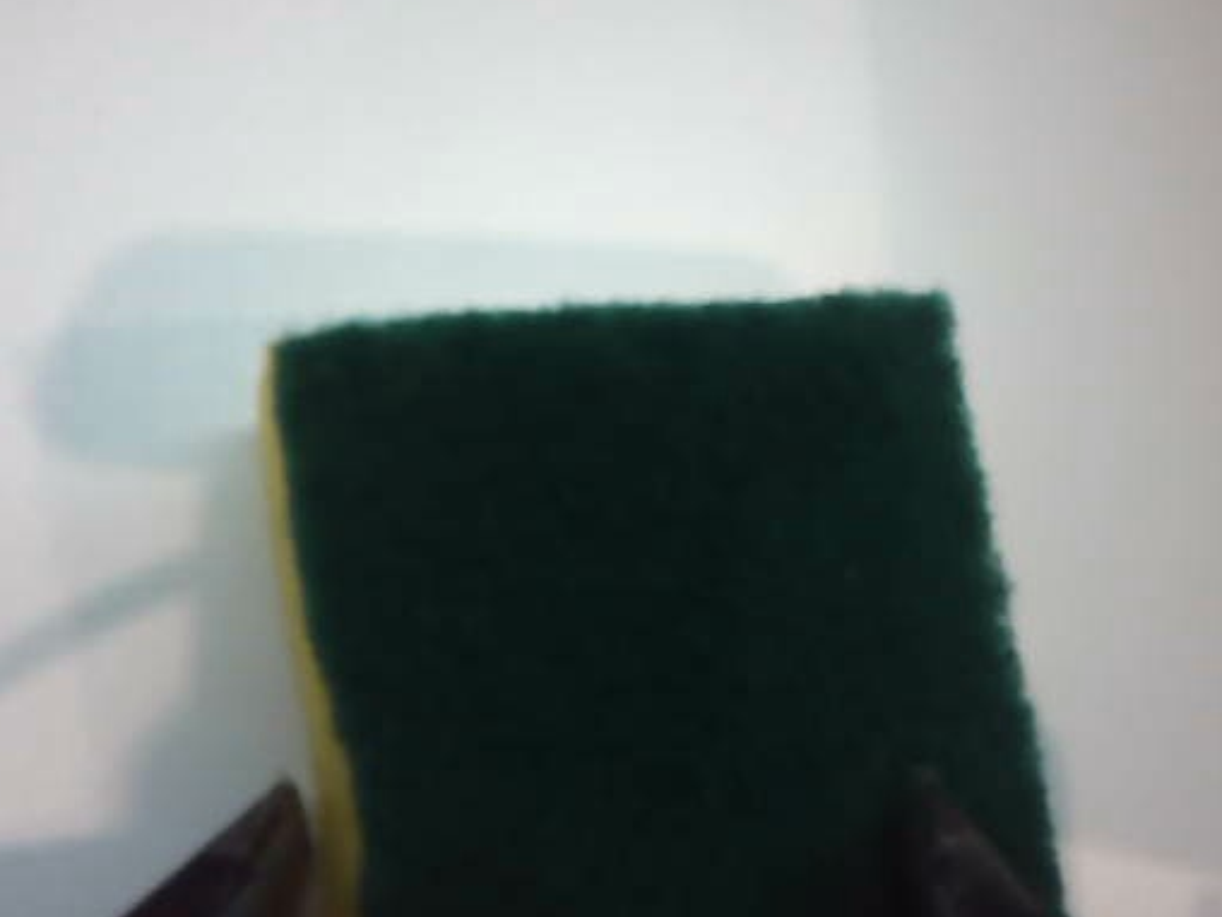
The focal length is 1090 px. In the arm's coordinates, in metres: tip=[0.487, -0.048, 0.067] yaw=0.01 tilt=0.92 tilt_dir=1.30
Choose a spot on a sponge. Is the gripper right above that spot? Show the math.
Sponge: at (655, 626)
Going straight down, the gripper lands at: (604, 825)
Gap right in the picture ≈ 0.002 m
Gap up in the picture ≈ 0.017 m
Picture right, in the arm's axes = (cos(yaw), sin(yaw)) = (cos(0.01), sin(0.01)) = (1.000, 0.010)
Picture up, in the arm's axes = (-sin(yaw), cos(yaw)) = (-0.010, 1.000)
Move = gap right · picture right + gap up · picture up = 0.002 · (1.000, 0.010) + 0.017 · (-0.010, 1.000) = (0.002, 0.017) m
New position = tip + move = (0.487, -0.048) + (0.002, 0.017) = (0.489, -0.031) m
Distance to move = √(0.002² + 0.017²) = 0.017 m
Lined up (within 0.02 m)? 0.017 < 0.02, so yes
